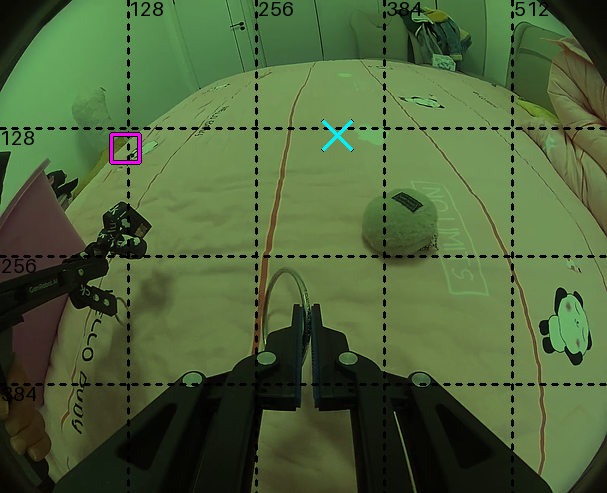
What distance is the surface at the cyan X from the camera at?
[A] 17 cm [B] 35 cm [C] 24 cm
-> B
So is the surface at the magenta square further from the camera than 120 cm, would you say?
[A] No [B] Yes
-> A
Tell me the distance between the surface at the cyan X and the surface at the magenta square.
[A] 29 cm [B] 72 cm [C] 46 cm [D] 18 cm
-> B
